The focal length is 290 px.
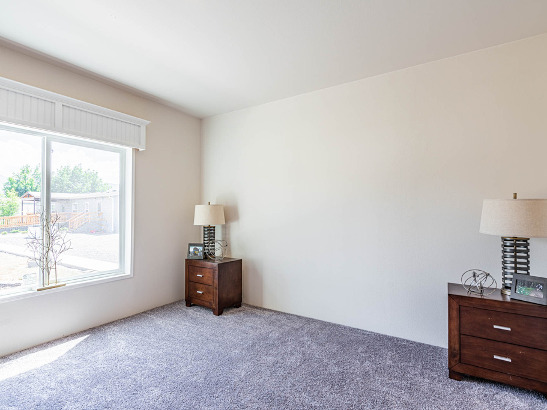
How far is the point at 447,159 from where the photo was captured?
264 centimetres

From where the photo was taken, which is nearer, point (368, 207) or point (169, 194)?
point (368, 207)

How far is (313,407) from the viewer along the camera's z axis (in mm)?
1832

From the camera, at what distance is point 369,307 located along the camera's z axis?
9.78ft

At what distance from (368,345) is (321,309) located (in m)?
0.70

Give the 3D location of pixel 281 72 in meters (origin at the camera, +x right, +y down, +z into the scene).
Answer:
(0.08, -1.33, 2.91)

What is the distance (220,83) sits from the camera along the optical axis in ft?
10.4

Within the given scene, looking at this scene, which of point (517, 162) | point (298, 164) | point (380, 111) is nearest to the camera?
point (517, 162)

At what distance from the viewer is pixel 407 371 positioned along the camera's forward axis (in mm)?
2255

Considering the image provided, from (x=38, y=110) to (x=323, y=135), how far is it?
2.79 meters

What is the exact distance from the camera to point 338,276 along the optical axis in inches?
125

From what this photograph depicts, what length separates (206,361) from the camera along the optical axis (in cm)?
240

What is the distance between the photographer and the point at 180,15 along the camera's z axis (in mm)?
2051

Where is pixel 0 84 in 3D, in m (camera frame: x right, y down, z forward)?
(-2.25, -0.99, 2.37)

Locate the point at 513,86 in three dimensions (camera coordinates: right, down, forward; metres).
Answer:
(1.96, -0.97, 2.41)

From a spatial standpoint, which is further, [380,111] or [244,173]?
[244,173]

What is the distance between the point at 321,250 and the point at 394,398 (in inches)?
62.3

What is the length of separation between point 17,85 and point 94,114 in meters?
0.67

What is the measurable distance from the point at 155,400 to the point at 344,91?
3220 mm

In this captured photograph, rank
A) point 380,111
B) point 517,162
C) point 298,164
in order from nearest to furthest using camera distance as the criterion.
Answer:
1. point 517,162
2. point 380,111
3. point 298,164

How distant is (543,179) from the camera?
7.56ft

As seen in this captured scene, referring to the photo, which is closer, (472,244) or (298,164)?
(472,244)

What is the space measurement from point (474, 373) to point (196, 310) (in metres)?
2.85
